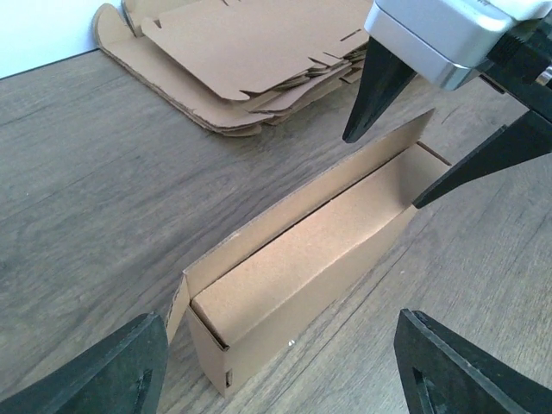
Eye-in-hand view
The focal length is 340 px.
Is the box near (257, 289) to the gripper's left or to its right?
left
how far forward along the tool axis is the box near (257, 289) relative to the finger tips
(in inches) Just the number.
2
